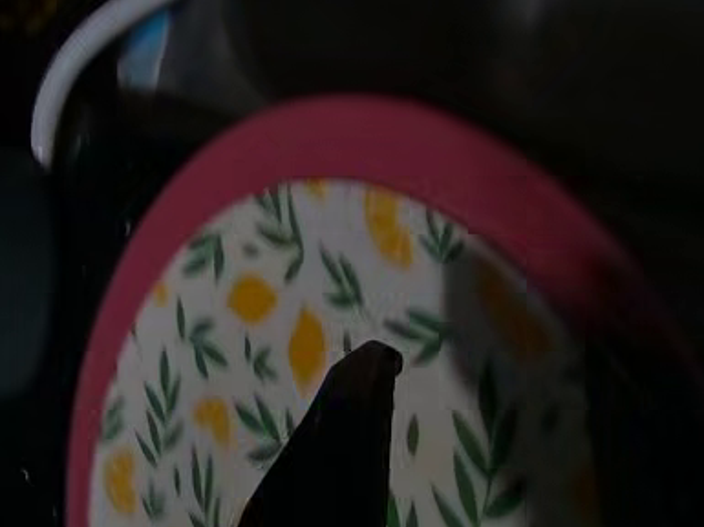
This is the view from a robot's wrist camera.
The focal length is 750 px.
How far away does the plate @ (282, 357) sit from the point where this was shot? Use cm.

16.9 centimeters

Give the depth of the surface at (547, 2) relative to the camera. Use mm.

387 millimeters

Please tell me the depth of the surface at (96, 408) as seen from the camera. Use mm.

232 millimeters

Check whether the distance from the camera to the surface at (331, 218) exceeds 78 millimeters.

Yes

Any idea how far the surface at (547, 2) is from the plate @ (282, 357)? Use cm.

29.6 centimeters

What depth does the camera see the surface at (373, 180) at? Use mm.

144 millimeters

